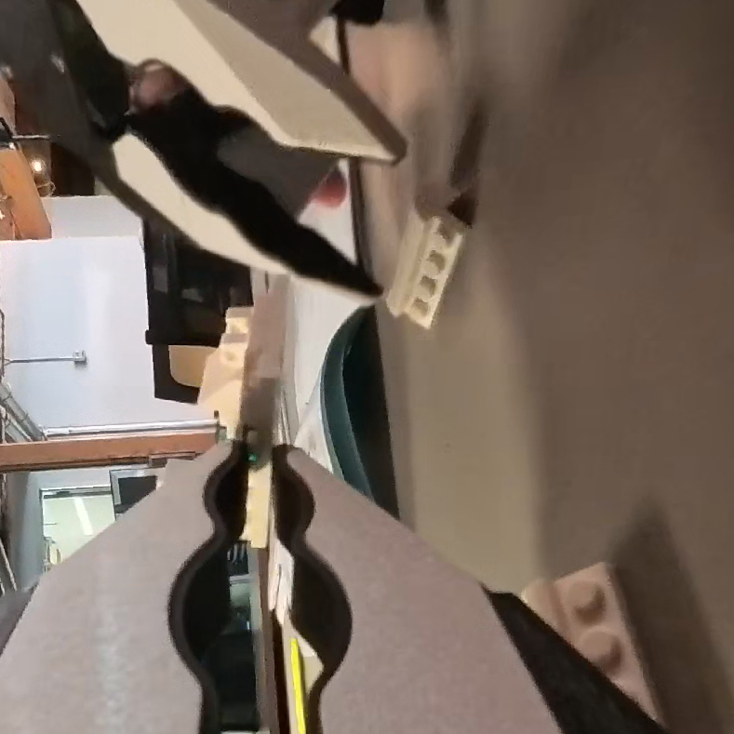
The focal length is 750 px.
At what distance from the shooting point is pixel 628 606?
0.362 ft

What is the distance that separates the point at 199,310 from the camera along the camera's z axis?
2241 millimetres

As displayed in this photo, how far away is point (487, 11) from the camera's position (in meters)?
0.171

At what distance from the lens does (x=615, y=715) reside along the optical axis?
0.077 m
